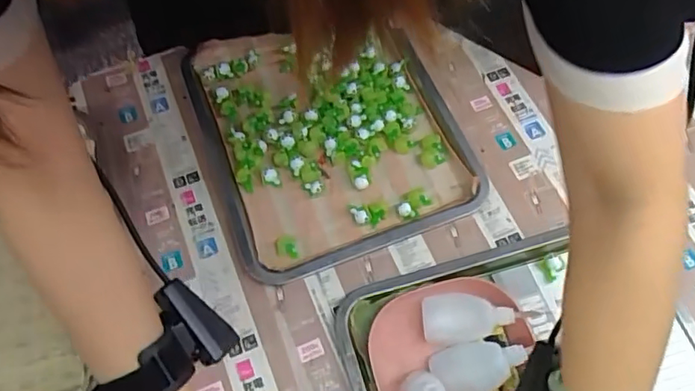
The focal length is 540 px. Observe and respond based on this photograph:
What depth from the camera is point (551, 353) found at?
395mm

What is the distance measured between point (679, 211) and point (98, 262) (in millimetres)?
344

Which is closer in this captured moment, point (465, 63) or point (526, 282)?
point (526, 282)

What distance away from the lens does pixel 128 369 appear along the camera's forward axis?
0.344 metres

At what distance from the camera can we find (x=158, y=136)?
615mm

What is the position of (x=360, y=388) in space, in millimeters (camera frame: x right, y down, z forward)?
(11, 168, 472)

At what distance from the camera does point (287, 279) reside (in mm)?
514

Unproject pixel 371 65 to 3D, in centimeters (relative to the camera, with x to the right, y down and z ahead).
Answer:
(2.9, -15.4, 63.7)

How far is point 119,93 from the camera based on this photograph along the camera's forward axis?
2.088 feet

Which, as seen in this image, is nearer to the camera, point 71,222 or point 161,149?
point 71,222

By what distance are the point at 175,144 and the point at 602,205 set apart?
1.513ft

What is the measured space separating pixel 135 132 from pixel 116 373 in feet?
1.133

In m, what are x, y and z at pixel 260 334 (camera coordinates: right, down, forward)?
(-0.083, 0.132, 0.512)

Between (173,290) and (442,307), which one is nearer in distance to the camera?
(173,290)

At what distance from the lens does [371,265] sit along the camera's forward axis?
1.779 feet

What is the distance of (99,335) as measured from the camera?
0.337m

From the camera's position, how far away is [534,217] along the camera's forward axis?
0.569 meters

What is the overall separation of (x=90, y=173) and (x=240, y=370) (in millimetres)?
233

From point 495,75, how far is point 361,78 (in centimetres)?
16.7

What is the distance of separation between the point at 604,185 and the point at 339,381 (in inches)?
11.75

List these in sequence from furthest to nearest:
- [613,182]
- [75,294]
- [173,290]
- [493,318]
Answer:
[493,318], [173,290], [75,294], [613,182]

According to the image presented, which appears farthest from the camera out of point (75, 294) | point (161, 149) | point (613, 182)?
point (161, 149)

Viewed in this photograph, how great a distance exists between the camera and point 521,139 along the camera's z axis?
612mm
